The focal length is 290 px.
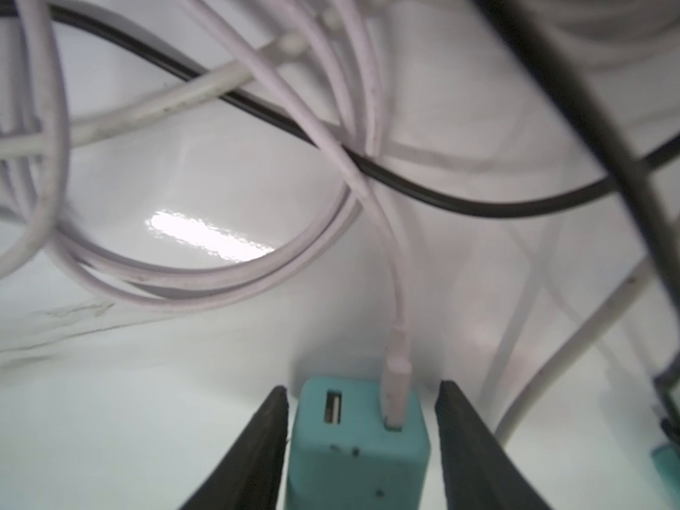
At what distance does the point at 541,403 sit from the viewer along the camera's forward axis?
4.04 inches

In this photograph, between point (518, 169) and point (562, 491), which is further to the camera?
point (562, 491)

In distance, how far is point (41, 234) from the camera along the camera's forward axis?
8.1 cm

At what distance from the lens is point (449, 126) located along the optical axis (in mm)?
71

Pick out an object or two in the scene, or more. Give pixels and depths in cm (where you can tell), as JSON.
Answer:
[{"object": "plugged lilac cable", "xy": [396, 273]}, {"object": "teal adapter", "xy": [353, 459], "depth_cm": 7.4}]

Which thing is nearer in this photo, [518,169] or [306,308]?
[518,169]

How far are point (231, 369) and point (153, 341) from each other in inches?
1.06

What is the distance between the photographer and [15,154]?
0.075m

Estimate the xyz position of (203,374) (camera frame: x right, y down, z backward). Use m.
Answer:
(-0.048, 0.039, -0.104)

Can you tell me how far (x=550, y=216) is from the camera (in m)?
0.078

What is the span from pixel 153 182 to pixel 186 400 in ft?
0.242

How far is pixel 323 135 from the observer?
6.8cm

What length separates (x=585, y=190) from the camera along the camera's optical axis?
0.073 m

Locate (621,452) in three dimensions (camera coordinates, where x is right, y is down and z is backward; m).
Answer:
(0.110, 0.072, -0.108)

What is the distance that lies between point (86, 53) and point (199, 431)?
116mm

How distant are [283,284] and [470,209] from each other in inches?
2.34

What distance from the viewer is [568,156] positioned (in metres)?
0.071
